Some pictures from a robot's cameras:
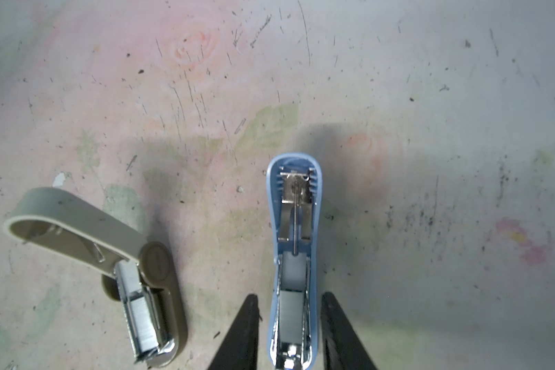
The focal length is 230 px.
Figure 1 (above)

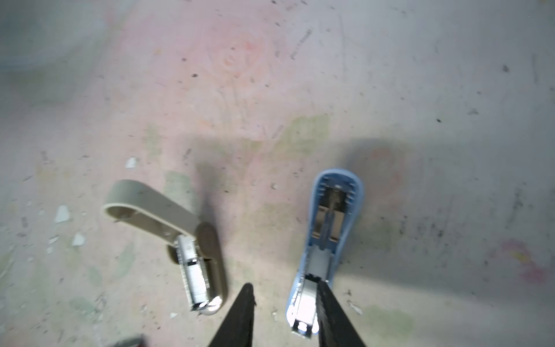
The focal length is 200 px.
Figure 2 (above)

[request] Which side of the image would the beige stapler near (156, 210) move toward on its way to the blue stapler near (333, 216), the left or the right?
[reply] right
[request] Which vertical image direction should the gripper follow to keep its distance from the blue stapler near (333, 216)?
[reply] down
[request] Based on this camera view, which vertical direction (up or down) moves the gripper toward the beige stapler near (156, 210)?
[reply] up
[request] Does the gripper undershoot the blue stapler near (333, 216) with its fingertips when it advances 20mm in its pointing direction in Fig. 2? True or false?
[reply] true
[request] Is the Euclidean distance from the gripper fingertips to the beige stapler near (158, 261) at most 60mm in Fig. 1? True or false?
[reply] false
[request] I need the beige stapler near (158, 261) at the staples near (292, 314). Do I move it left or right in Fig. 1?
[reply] right
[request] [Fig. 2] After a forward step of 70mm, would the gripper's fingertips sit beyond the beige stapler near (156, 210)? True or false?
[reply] true
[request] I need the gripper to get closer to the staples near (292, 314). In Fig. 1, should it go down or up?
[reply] down
